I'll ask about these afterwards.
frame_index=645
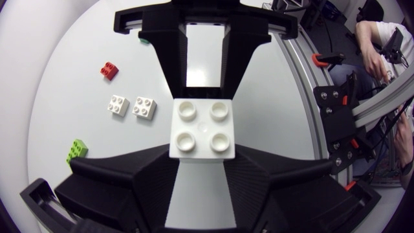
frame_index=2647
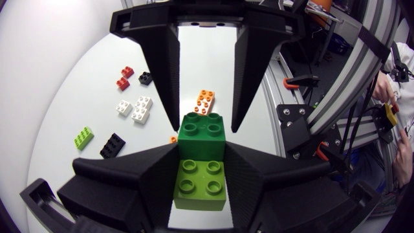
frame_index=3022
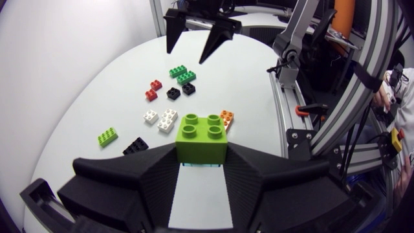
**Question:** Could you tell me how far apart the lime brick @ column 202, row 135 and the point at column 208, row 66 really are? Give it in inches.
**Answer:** 20.1 inches

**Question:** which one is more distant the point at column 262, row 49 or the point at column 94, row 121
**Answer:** the point at column 262, row 49

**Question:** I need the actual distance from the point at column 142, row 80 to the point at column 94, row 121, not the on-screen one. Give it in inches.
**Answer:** 9.9 inches

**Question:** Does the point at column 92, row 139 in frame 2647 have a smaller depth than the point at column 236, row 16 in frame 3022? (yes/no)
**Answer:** yes

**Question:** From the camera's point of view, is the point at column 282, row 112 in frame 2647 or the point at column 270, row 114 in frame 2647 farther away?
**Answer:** the point at column 270, row 114 in frame 2647

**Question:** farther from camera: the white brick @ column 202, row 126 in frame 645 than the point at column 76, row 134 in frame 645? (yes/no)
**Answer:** no

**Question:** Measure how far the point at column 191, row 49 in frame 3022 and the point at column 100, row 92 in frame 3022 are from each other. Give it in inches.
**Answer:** 19.4 inches

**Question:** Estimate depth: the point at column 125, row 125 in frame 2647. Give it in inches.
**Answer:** 12.7 inches

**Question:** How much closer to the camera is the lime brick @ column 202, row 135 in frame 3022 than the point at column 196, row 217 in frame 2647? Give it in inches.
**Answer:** 4.3 inches

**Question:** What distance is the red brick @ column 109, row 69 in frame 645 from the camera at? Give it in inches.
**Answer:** 10.6 inches

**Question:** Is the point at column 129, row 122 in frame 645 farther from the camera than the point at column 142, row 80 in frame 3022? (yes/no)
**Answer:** no

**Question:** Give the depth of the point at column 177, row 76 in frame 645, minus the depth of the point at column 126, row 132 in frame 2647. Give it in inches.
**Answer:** -8.0 inches

